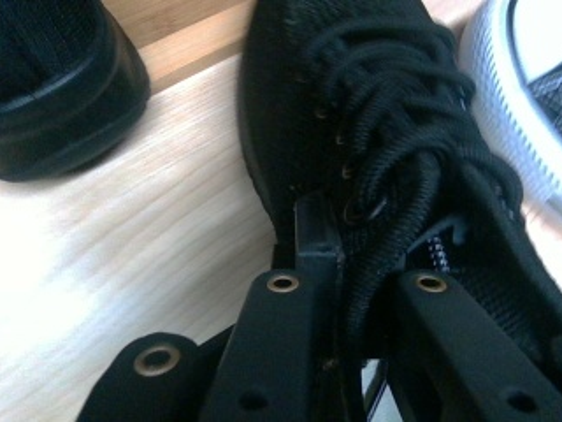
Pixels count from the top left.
**Question:** Which of pixel (353, 264) and pixel (185, 299) is the camera farther from? Tell me briefly.
**Answer:** Probably pixel (185, 299).

**Question:** Camera distance of pixel (158, 132)? Use m. Tell me briefly.
**Answer:** Close to 0.193 m.

**Question:** Is pixel (287, 291) farther from the camera than pixel (357, 199)? Answer yes or no.
**Answer:** No.

**Question:** Determine the distance from pixel (287, 291) to pixel (357, 199). Use m. Answer in a sentence.
**Answer:** The distance is about 0.032 m.

**Question:** Depth order question: does pixel (331, 278) come after pixel (331, 88) going away from the camera? Answer yes or no.
**Answer:** No.

**Question:** What is the Euclidean distance between pixel (331, 88) and pixel (158, 132)? Use m. Answer in a sentence.
**Answer:** I get 0.109 m.

